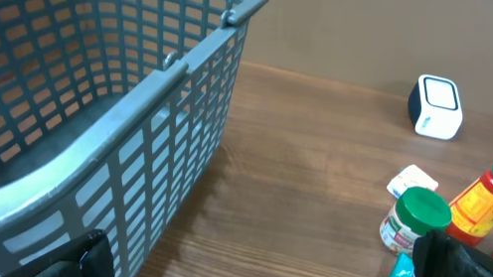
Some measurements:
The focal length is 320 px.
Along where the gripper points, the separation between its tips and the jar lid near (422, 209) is 0.260 m.
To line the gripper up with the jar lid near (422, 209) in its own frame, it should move 0.201 m right and 0.203 m down.
